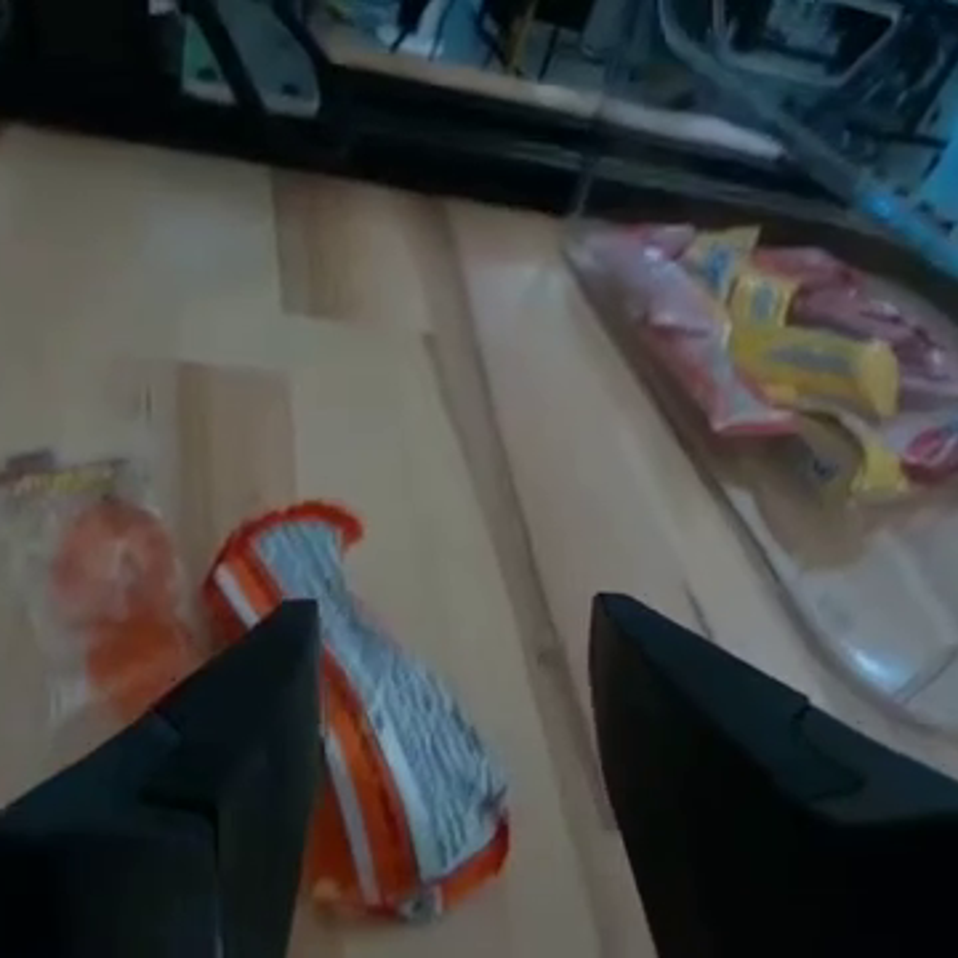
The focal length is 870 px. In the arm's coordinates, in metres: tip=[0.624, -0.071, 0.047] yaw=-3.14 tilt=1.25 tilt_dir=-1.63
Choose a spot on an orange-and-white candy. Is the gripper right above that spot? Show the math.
Orange-and-white candy: at (360, 719)
Where the gripper would land: (379, 763)
Gap right in the picture ≈ -0.003 m
Gap up in the picture ≈ 0.006 m
Picture right, in the arm's axes = (cos(yaw), sin(yaw)) = (cos(-3.14), sin(-3.14)) = (-1.000, -0.002)
Picture up, in the arm's axes = (-sin(yaw), cos(yaw)) = (0.002, -1.000)
Move = gap right × picture right + gap up × picture up = -0.003 × (-1.000, -0.002) + 0.006 × (0.002, -1.000) = (0.003, -0.006) m
Target = tip + move = (0.624, -0.071) + (0.003, -0.006) = (0.627, -0.077) m
Distance to move = √(0.003² + (-0.006)²) = 0.007 m
Lined up (within 0.02 m)? 0.007 < 0.02, so yes
